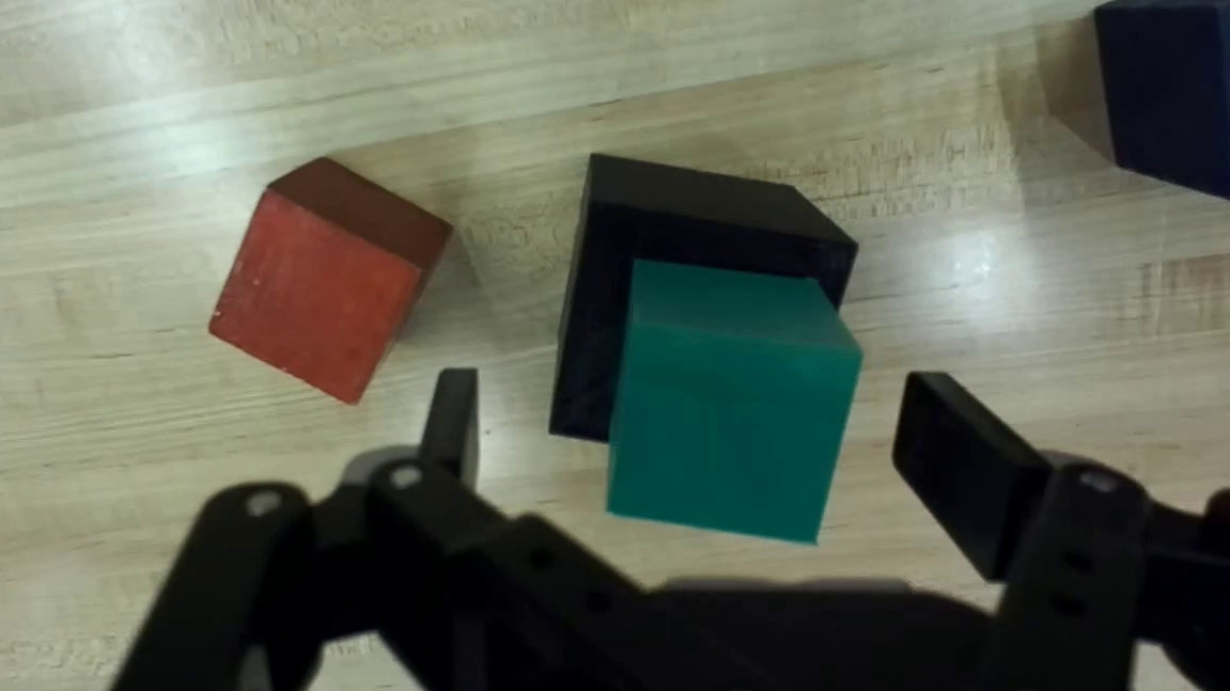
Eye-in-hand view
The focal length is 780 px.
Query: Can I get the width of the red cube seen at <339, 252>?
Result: 2.0 inches.
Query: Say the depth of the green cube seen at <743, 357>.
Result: 5.9 inches.
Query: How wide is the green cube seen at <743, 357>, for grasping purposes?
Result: 1.7 inches.
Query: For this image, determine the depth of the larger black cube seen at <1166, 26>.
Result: 7.8 inches.
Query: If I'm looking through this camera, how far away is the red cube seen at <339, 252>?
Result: 8.7 inches.
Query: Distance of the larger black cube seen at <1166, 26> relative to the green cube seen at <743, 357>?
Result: 6.0 inches.
